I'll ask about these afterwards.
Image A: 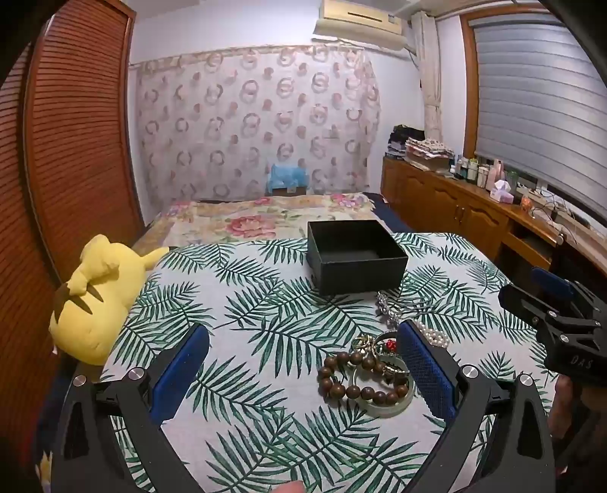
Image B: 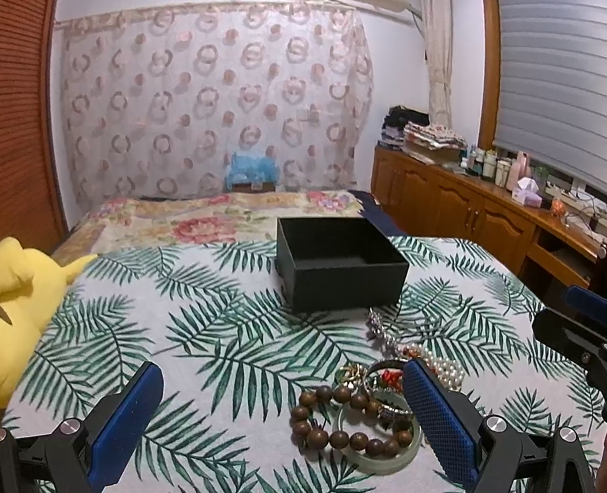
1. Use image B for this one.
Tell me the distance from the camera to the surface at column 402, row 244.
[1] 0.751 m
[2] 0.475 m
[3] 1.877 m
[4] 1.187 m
[2] 0.475 m
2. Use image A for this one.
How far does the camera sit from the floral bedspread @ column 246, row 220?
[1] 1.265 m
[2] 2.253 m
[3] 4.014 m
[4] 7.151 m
[1] 1.265 m
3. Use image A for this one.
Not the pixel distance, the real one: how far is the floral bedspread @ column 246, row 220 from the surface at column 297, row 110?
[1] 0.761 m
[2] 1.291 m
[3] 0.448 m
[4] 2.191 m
[2] 1.291 m
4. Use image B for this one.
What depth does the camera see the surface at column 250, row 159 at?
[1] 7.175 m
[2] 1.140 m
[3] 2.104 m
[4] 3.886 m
[3] 2.104 m
